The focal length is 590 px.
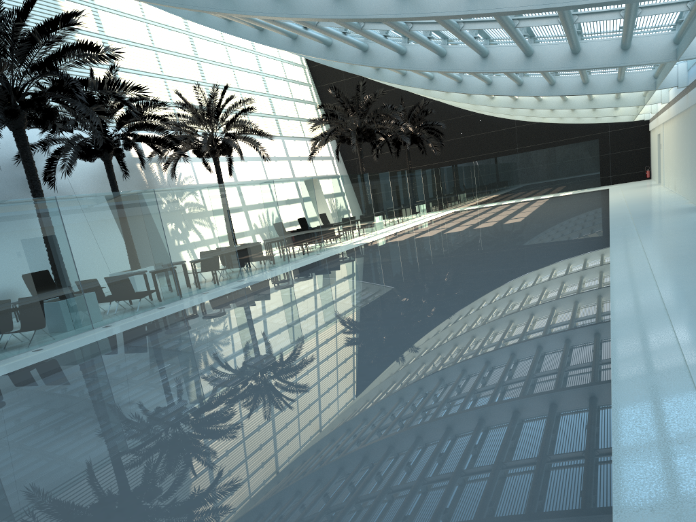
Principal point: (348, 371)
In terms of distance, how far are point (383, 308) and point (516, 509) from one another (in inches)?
255

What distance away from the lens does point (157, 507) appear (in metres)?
3.93

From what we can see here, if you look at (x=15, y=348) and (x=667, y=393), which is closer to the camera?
(x=667, y=393)

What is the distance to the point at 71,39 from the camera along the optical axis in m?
21.6

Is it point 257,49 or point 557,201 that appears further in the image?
point 257,49

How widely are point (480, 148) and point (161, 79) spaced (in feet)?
65.7

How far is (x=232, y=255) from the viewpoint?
1661 centimetres

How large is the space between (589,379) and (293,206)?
16472 millimetres

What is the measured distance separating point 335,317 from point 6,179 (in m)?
14.0

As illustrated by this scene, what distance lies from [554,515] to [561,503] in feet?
0.43

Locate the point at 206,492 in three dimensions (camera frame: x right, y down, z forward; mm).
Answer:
(-964, 824, 4032)

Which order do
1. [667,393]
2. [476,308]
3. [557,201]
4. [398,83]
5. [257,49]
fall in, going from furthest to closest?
[257,49]
[557,201]
[398,83]
[476,308]
[667,393]

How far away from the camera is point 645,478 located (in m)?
3.27

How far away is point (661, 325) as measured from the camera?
19.6 feet

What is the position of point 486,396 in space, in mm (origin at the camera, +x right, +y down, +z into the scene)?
(1148, 210, 4918)

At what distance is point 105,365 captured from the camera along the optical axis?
8677 millimetres

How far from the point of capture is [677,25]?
1180 centimetres

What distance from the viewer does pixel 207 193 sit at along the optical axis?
15703mm

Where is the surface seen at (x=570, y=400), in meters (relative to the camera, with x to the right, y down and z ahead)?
(1.71, 0.23, 4.54)

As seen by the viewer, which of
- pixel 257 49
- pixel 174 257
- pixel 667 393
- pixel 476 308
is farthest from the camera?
pixel 257 49

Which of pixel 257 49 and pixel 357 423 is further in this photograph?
pixel 257 49

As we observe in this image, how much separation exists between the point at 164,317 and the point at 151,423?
7.30 metres

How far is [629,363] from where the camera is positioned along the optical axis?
201 inches
